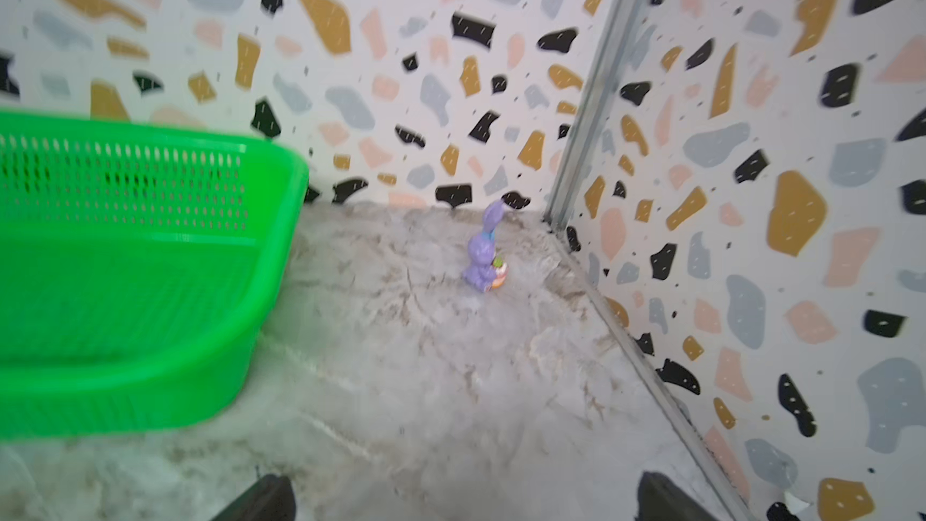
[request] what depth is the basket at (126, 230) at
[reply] about 33.4 cm
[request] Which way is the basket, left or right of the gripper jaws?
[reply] left
